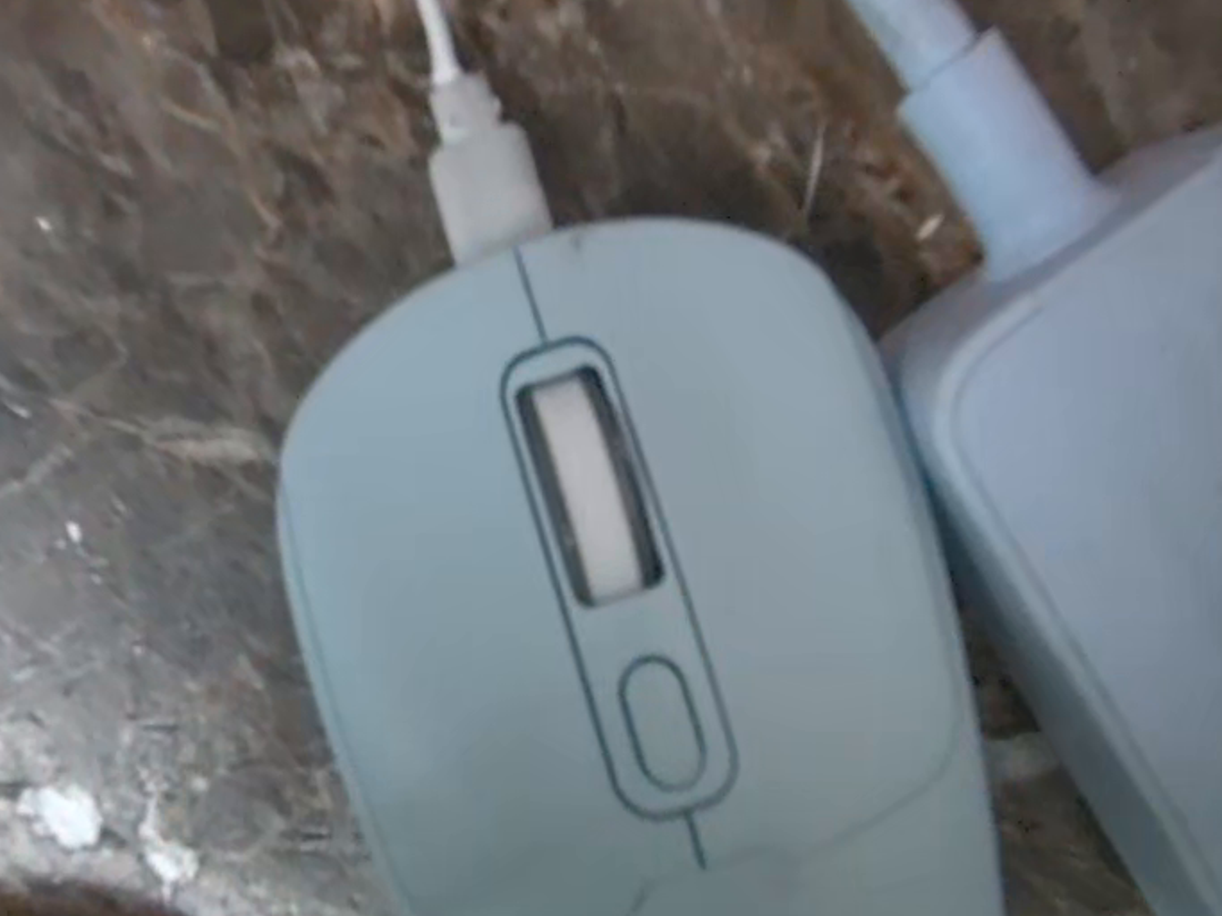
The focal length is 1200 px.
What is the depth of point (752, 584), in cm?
10.4
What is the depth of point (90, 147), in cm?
12.3
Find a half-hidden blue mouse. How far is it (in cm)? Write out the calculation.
Location: (609, 541)
Edge pixels: (382, 868), (962, 668)
Size in pixels = √((962 − 382)² + (868 − 668)²) = 614 px
Actual size ≈ 5.4 cm
Depth = focal length × actual size / size in pixels = 1200 × 5.4 / 614 = 10.6 cm
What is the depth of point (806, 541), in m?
0.105
